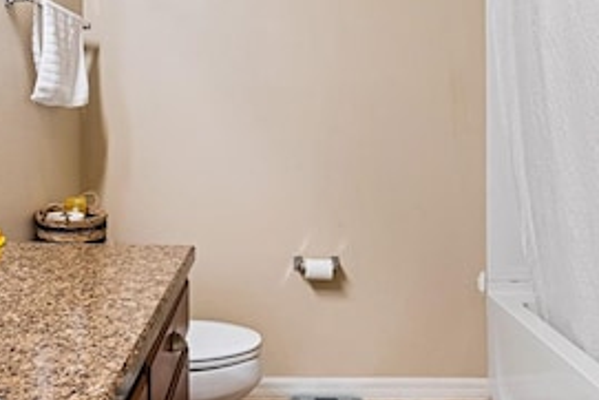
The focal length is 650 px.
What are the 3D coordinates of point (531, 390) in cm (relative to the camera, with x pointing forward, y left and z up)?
(231, -77, -62)

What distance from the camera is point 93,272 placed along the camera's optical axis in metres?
1.33

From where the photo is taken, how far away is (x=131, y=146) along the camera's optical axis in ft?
8.46

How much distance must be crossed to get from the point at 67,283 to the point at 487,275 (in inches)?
73.6

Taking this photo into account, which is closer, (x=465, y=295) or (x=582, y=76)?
(x=582, y=76)

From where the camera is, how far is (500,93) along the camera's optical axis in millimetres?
2503

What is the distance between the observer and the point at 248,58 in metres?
2.55

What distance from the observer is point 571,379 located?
1.99 metres

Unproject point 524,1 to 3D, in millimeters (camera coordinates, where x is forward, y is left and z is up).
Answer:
(2238, -786, 705)

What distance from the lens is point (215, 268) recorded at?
2.65 meters

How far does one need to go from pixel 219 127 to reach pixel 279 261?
0.59 metres

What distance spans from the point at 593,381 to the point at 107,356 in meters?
1.46

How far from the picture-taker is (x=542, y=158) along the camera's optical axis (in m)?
2.20

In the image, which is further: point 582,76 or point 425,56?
point 425,56

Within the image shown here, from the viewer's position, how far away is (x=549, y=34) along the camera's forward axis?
2.05 meters

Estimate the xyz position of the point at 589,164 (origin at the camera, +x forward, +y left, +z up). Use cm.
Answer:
(189, -82, 11)

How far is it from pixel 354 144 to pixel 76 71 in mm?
1109

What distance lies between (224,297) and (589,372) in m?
1.34

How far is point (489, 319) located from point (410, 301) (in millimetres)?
315

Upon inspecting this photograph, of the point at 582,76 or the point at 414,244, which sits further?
the point at 414,244

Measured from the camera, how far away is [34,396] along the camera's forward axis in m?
0.74
